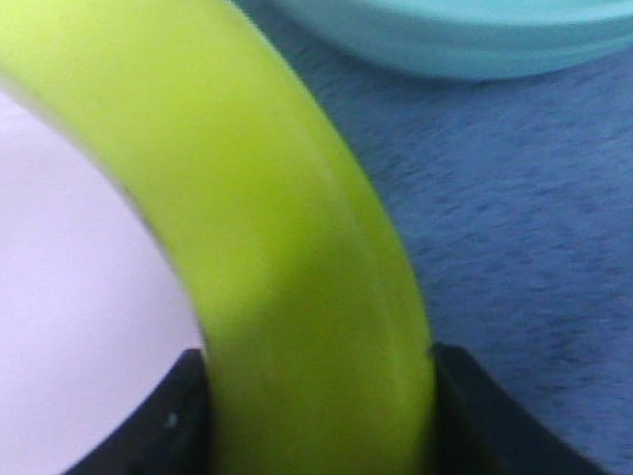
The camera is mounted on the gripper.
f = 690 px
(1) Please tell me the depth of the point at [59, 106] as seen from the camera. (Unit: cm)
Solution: 8.8 cm
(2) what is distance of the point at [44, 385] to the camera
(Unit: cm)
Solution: 21.9 cm
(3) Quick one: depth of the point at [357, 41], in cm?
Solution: 19.2 cm
